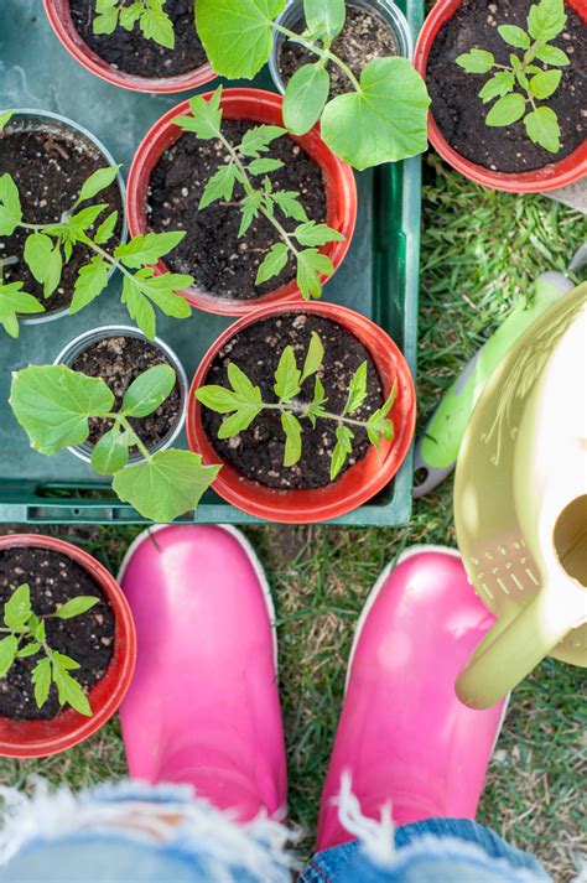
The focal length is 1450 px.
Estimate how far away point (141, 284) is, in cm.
74.8
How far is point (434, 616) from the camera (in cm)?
95.7
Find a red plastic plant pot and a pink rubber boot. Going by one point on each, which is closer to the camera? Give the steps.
Red plastic plant pot: pixel (255, 113), depth: about 83.8 cm
Pink rubber boot: pixel (413, 700), depth: about 96.3 cm
Comparison: 83.8 < 96.3
Answer: red plastic plant pot
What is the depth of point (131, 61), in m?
0.842
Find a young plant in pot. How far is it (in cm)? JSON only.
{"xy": [243, 200], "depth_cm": 82.8}
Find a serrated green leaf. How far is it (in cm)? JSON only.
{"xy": [379, 115], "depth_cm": 74.2}
